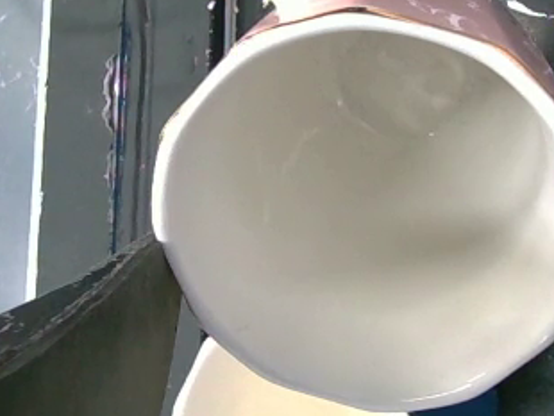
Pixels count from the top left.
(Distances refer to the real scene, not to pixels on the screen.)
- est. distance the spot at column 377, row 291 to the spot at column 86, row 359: 7 centimeters
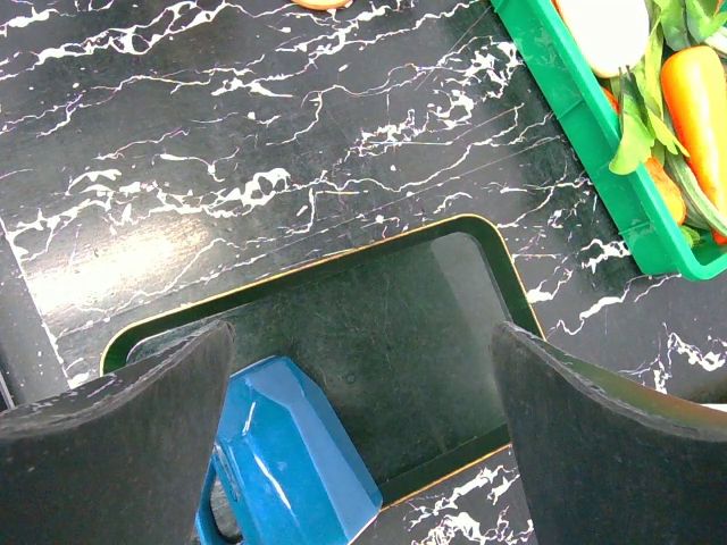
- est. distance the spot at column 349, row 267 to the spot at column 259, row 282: 7 centimeters
